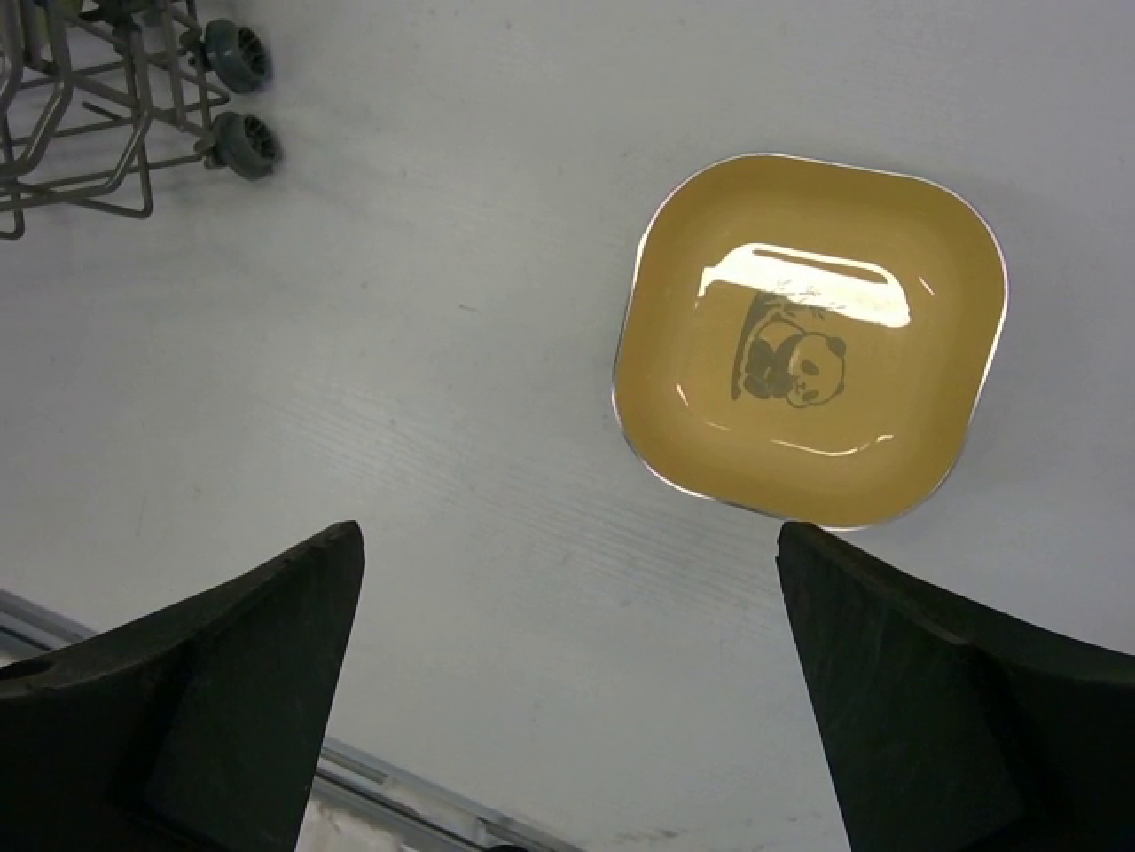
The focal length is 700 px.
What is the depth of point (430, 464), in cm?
39.1
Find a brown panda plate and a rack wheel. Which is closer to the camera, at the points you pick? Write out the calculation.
Brown panda plate: at (813, 320), depth ≈ 31.8 cm
Rack wheel: at (245, 149), depth ≈ 36.5 cm
Depths: 31.8 < 36.5
Answer: brown panda plate
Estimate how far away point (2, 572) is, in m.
0.458
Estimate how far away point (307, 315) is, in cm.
39.8
